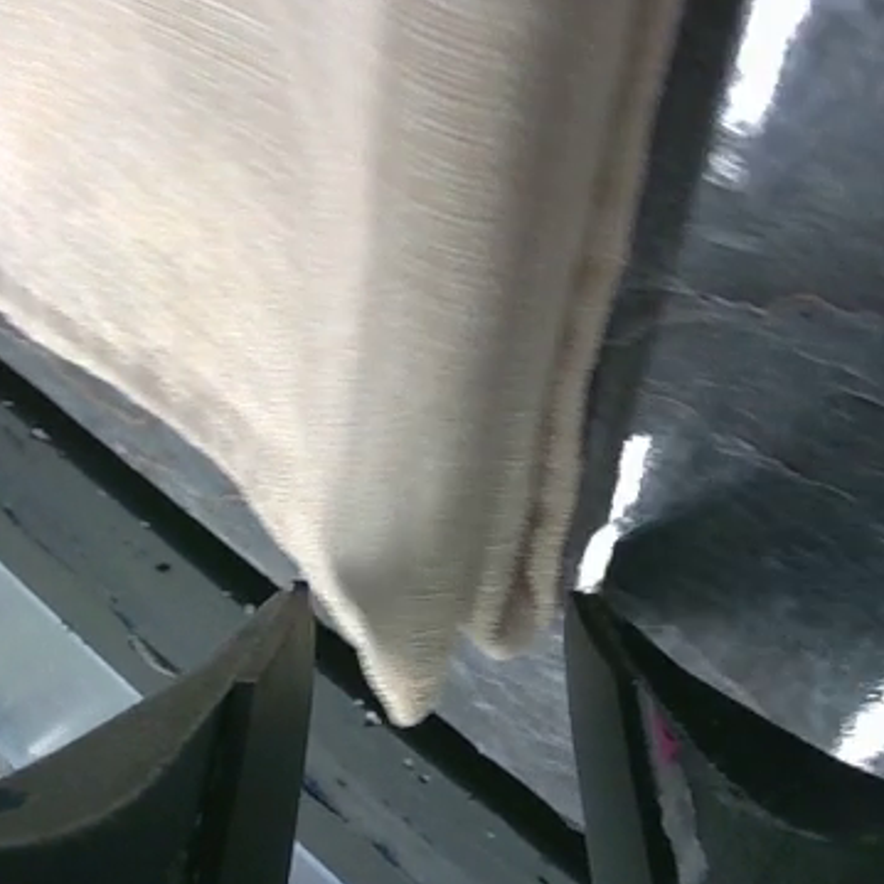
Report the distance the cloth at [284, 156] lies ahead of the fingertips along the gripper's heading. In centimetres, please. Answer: 4.1 centimetres
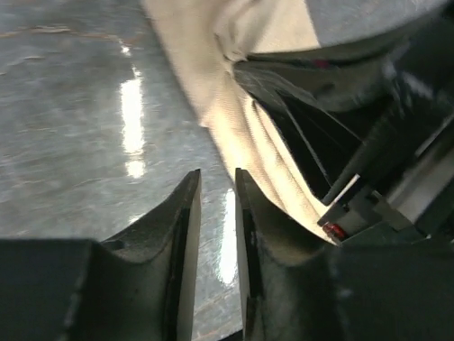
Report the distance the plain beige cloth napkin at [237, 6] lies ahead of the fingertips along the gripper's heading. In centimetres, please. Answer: 8.5 centimetres
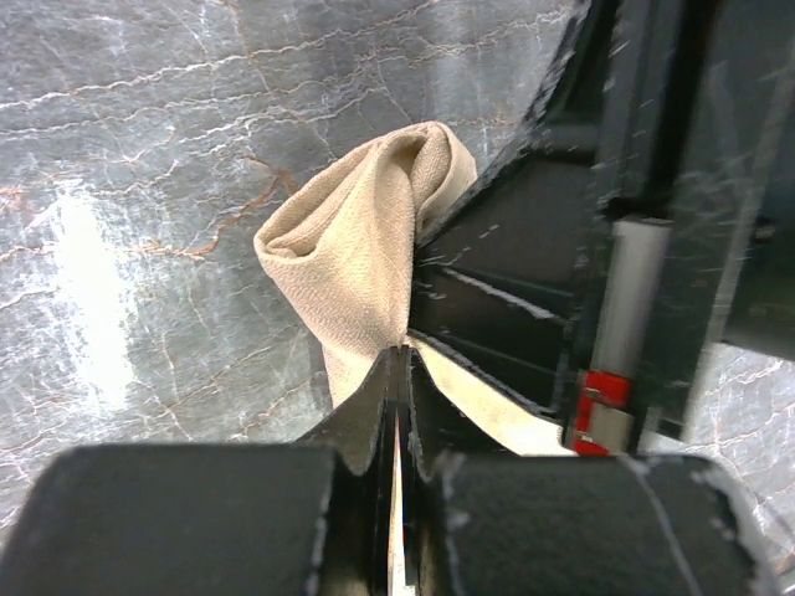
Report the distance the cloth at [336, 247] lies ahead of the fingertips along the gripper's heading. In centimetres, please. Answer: 2.4 centimetres
